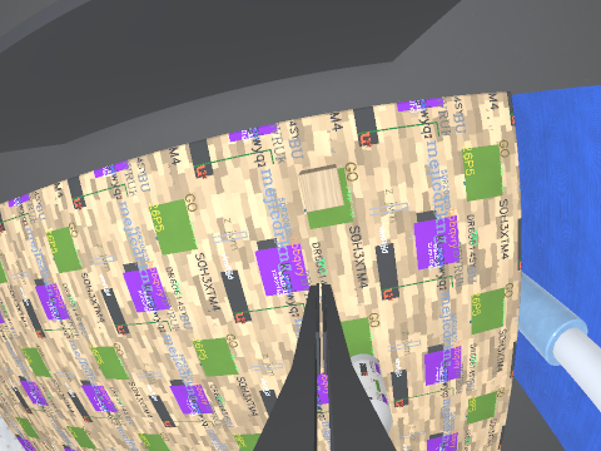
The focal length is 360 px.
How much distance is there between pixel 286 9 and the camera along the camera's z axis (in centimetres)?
43.3

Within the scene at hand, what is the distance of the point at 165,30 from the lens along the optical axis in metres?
0.41

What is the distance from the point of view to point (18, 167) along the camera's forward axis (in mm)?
1146

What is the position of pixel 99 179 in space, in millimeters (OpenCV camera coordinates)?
(-271, -61, 430)

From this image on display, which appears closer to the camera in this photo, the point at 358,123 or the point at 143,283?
the point at 358,123

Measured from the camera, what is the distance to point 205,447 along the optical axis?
0.55 meters

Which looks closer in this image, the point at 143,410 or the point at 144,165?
the point at 144,165

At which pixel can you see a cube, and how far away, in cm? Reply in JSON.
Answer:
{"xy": [321, 188], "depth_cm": 37.8}

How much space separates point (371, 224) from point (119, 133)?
1.02 m

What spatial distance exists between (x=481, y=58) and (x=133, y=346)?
1207mm

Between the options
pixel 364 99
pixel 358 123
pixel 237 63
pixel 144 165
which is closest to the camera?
pixel 358 123

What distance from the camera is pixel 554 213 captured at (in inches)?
27.08

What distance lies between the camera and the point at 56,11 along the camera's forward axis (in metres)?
0.26

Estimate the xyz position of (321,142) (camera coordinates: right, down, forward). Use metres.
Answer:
(0.023, -0.096, 0.405)

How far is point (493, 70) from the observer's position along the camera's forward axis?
38.45 inches

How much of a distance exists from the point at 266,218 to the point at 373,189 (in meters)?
0.13

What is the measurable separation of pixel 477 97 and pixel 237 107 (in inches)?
32.35

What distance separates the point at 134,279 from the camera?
0.47m
